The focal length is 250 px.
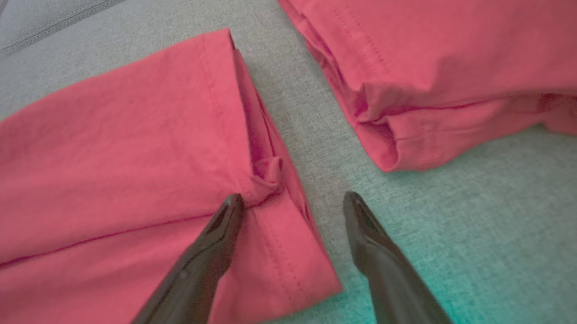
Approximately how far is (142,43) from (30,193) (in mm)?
120

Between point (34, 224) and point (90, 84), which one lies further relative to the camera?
point (90, 84)

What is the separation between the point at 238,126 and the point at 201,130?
0.018m

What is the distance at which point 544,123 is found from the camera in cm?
10.0

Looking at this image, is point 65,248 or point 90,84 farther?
point 90,84

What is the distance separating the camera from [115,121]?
117 mm

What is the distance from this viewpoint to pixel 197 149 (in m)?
0.107

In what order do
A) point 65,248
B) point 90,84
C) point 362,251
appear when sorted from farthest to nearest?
point 90,84, point 65,248, point 362,251

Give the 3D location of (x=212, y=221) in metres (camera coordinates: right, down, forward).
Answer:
(-0.027, 0.021, 0.086)

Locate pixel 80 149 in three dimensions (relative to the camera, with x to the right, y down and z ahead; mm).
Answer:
(-97, -6, 114)

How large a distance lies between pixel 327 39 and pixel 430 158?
65 mm

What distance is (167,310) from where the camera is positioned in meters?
0.057

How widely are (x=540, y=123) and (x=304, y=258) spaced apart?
0.116m

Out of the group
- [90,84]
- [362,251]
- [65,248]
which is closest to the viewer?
[362,251]

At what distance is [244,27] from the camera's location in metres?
0.165

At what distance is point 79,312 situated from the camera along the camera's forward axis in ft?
0.297

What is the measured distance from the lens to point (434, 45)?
0.092 meters

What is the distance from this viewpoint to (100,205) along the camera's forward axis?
0.332ft

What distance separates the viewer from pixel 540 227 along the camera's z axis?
0.086 meters

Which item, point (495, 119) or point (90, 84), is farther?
point (90, 84)

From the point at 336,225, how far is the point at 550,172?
88mm

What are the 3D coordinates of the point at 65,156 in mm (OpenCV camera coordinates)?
(-104, -3, 113)

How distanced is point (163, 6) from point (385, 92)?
0.204 meters
